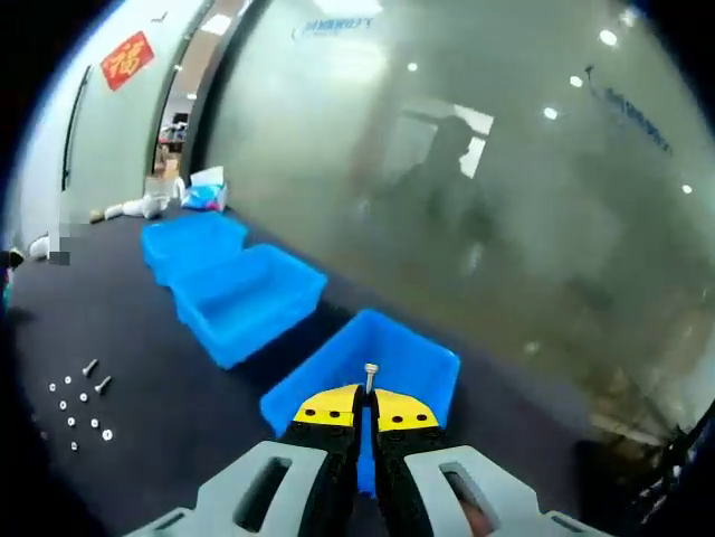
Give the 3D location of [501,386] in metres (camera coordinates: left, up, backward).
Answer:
(-0.191, -0.159, -0.276)

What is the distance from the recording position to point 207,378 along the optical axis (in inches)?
6.63

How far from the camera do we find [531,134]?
23.8 cm

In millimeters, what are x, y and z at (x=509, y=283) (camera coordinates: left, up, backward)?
(-220, -12, -321)

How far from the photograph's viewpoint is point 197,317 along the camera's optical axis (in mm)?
171

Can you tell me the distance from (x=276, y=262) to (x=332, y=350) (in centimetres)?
17.6

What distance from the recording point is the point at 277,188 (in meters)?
0.48

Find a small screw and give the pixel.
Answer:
[370, 377]

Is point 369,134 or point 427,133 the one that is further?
point 369,134

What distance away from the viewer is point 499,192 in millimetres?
292

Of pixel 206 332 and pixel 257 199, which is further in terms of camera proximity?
pixel 257 199

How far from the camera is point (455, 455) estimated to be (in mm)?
52

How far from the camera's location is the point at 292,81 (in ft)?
1.25

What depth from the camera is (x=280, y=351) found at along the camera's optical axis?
9.20 inches

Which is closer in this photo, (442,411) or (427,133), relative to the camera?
(442,411)

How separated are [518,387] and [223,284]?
1.464 feet

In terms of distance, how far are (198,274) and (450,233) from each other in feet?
1.16

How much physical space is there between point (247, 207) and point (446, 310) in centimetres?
53.6
